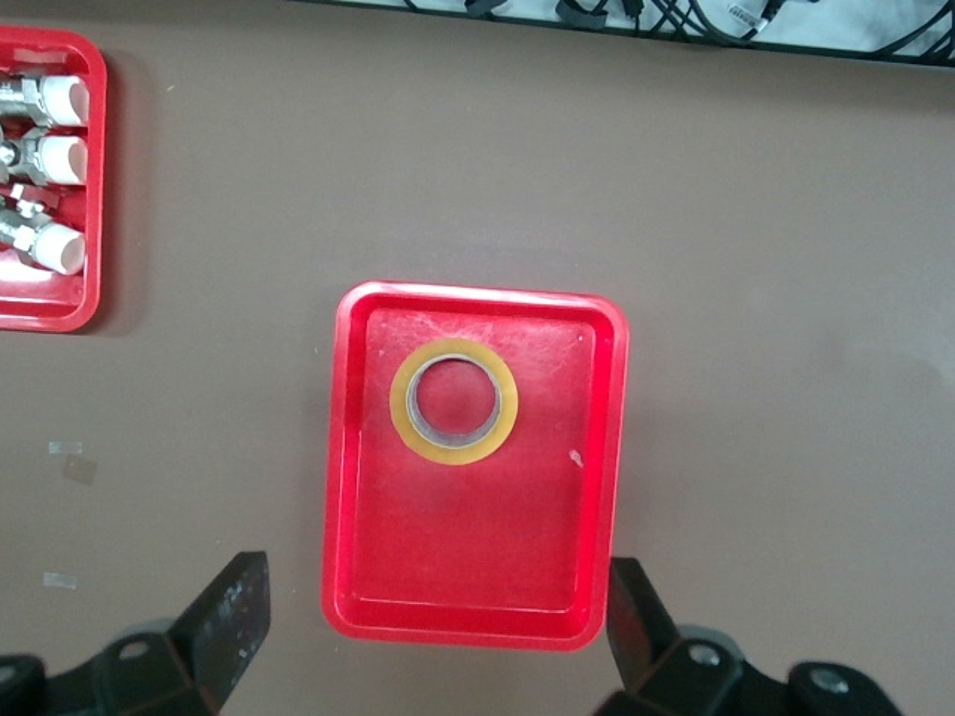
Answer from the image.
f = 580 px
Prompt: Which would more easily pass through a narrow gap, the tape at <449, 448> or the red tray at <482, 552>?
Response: the tape

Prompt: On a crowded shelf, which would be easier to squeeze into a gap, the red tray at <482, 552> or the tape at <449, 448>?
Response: the tape

